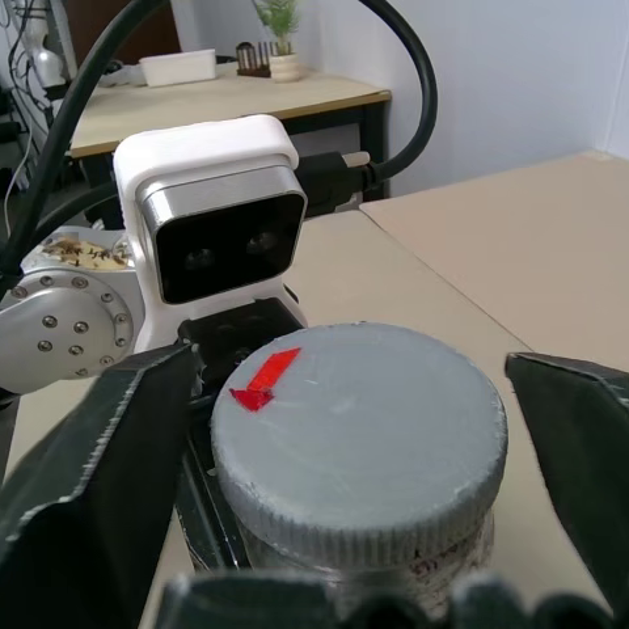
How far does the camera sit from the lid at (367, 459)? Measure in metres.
0.079 m
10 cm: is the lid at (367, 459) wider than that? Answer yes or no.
no
